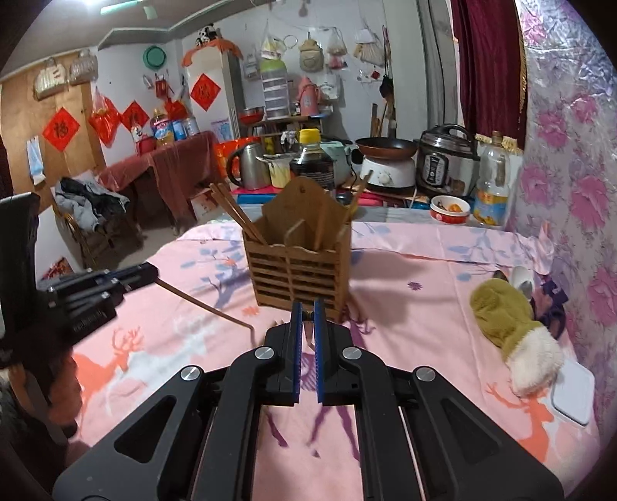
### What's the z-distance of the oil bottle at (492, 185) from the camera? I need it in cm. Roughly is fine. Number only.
51

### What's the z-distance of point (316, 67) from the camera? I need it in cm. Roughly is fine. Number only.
186

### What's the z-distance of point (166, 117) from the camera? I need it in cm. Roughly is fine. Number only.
146

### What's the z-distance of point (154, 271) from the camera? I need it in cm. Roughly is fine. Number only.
19

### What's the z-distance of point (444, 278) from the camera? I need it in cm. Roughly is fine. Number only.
39

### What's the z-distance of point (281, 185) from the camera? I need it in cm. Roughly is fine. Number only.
105

